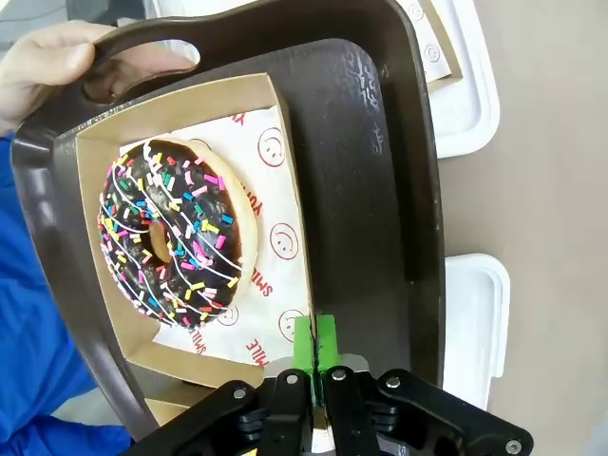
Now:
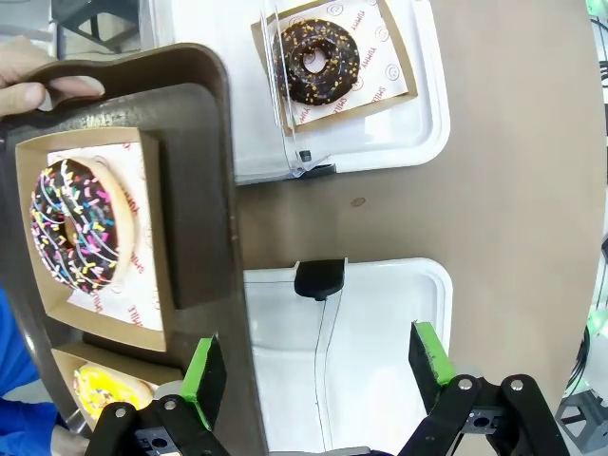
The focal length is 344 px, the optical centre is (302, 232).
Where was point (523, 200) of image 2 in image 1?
[580, 185]
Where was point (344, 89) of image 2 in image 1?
hidden
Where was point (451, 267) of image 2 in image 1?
[507, 262]
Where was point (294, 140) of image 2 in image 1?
hidden
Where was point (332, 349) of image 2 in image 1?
hidden
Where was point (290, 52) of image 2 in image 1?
hidden
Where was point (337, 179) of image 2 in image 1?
hidden
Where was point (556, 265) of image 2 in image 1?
out of view
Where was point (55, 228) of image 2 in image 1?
moved
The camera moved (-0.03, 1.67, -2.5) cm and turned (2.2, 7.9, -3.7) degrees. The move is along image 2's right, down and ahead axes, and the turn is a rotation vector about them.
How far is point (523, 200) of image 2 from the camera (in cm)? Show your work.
Match in image 1: (580, 185)
Lens distortion: too large to triangulate
Depth ≈ 35.9 cm
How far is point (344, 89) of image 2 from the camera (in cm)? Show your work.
Match in image 1: hidden, so can't triangulate
Depth ≈ 32.6 cm
